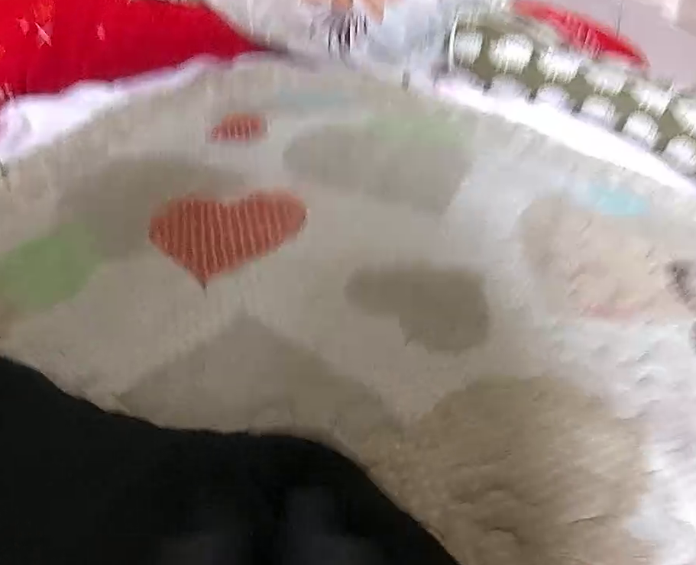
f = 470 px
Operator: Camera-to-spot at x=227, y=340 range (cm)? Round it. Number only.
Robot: 19
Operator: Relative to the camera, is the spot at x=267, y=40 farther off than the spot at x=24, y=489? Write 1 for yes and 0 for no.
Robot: 1
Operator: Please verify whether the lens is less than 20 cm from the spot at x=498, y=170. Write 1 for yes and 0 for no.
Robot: 0
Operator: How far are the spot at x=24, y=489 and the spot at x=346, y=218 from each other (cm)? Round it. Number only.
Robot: 21
